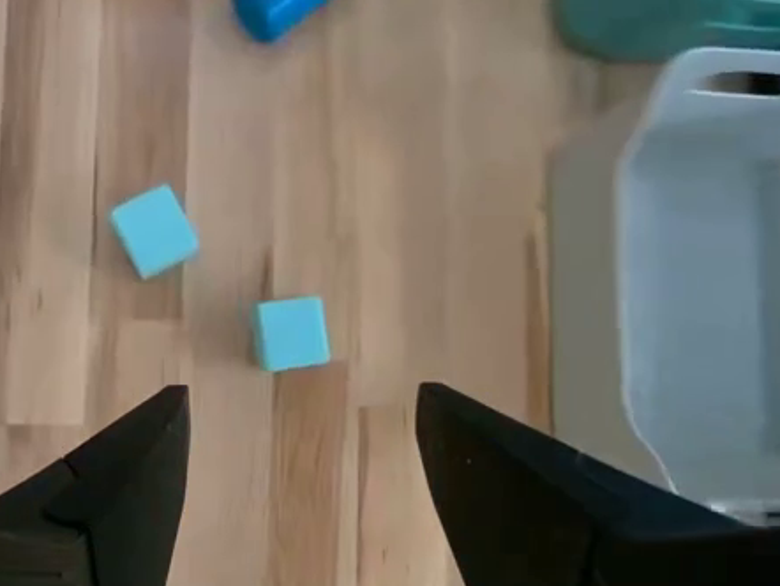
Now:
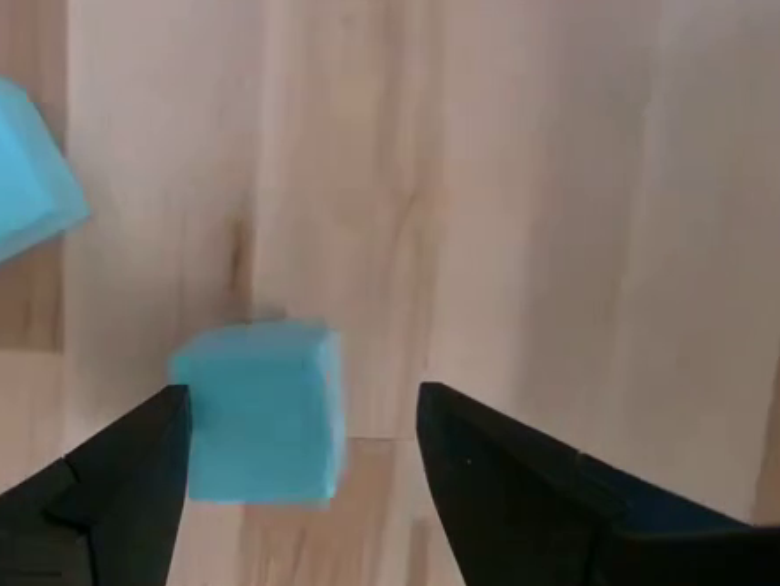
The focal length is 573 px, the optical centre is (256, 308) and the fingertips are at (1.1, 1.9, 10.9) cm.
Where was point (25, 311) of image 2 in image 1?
[164, 300]
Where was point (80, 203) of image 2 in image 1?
[196, 246]
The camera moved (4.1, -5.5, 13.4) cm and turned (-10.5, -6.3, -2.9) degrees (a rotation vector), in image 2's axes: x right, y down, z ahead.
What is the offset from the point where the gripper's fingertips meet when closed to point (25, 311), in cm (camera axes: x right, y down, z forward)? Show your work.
Match in image 1: (164, 300)
Lens distortion: small
Corrected for the turn = (164, 300) rotated by (10.5, 6.3, 2.9) degrees = (230, 191)
Parallax in x = 230 − 25 = 205 px
Pixels from centre = 230 − 256 = -26 px
Depth = (focal length × move right − pixels from centre × move ahead) ÷ parallax = (573 × 4.1 − (-26) × 13.4) ÷ 205 = (2349.3 − (-348.4)) ÷ 205 = 2697.7 ÷ 205 = 13.2 cm
Right of the camera = (x − centre x) × depth ÷ focal length = (25 − 256) × 13.2 ÷ 573 = -5.3 cm
Down from the camera = (y − centre y) × depth ÷ focal length = (311 − 308) × 13.2 ÷ 573 = 0.1 cm
Offset = (right, down, depth) − fingertips = (-5.3, 0.1, 13.2) − (1.1, 1.9, 10.9) = (-6.4, -1.8, 2.3) cm
Between the fingers? no
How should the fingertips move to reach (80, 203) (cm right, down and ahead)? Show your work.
Match in image 1: (196, 246)
Lens distortion: small
Corrected for the turn = (196, 246) rotated by (10.5, 6.3, 2.9) degrees = (264, 135)
Parallax in x = 264 − 80 = 184 px
Pixels from centre = 264 − 256 = 8 px
Depth = (focal length × move right − pixels from centre × move ahead) ÷ parallax = (573 × 4.1 − 8 × 13.4) ÷ 184 = (2349.3 − 107.2) ÷ 184 = 2242.1 ÷ 184 = 12.2 cm
Right of the camera = (x − centre x) × depth ÷ focal length = (80 − 256) × 12.2 ÷ 573 = -3.7 cm
Down from the camera = (y − centre y) × depth ÷ focal length = (203 − 308) × 12.2 ÷ 573 = -2.2 cm
Offset = (right, down, depth) − fingertips = (-3.7, -2.2, 12.2) − (1.1, 1.9, 10.9) = (-4.8, -4.1, 1.3) cm
Between the fingers? no
